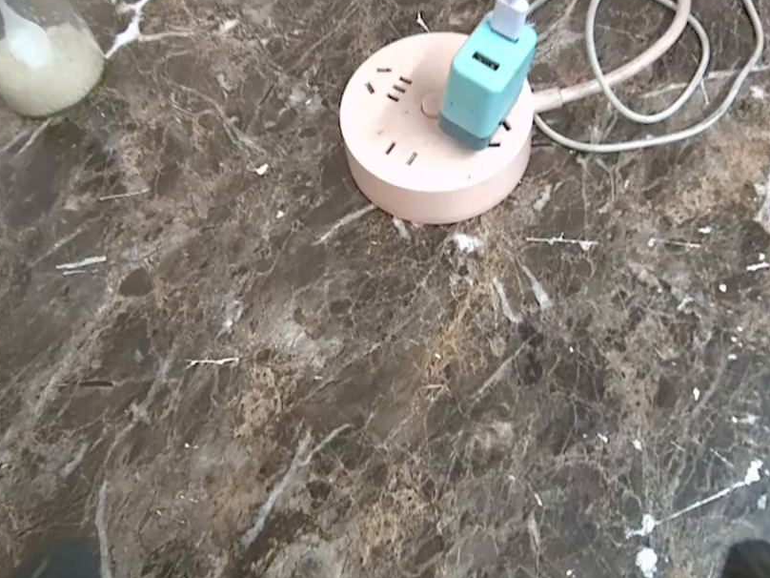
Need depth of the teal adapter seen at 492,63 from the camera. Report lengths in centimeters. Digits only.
28
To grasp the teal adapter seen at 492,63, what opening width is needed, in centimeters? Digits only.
3
